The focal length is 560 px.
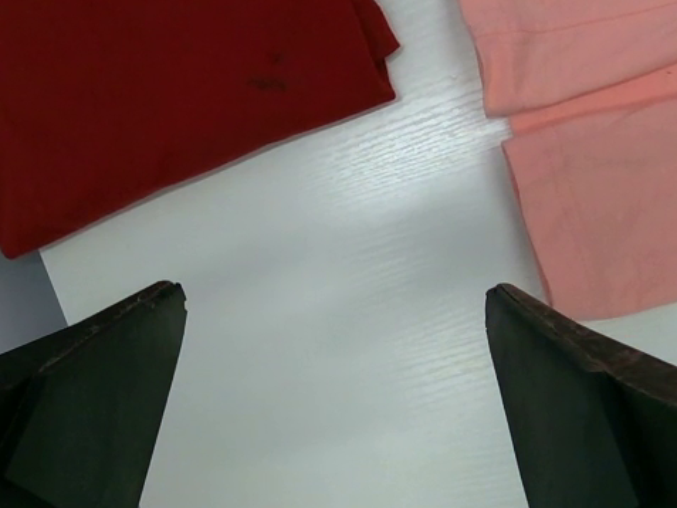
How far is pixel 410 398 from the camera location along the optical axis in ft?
1.021

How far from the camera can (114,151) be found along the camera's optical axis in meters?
0.303

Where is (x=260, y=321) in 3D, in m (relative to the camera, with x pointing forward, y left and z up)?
(0.328, 0.045, -0.039)

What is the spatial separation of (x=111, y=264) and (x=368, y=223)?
16.7 centimetres

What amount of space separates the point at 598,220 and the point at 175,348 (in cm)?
20.3

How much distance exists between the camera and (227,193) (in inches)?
12.54

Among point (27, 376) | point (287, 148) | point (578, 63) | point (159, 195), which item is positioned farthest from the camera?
point (159, 195)

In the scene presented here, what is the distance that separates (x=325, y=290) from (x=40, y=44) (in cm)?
21.0

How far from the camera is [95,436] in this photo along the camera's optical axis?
103mm

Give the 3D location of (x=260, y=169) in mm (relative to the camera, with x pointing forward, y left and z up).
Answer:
(310, 44, 47)

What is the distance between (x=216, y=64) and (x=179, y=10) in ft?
0.111

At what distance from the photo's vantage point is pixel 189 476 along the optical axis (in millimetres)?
363

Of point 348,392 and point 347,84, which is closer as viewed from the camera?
point 347,84

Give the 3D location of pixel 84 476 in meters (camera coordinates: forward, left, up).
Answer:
(0.100, 0.045, -0.039)

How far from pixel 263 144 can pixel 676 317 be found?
223 mm

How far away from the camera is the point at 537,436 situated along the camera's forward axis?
0.107m

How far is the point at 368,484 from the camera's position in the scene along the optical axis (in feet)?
1.077

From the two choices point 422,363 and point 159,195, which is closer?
point 422,363

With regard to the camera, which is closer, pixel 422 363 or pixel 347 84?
pixel 347 84

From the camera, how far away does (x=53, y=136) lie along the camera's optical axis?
314mm

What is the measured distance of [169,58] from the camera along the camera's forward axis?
0.281 metres

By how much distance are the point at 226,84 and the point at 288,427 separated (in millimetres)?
200

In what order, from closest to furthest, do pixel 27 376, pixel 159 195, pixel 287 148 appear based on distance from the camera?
1. pixel 27 376
2. pixel 287 148
3. pixel 159 195
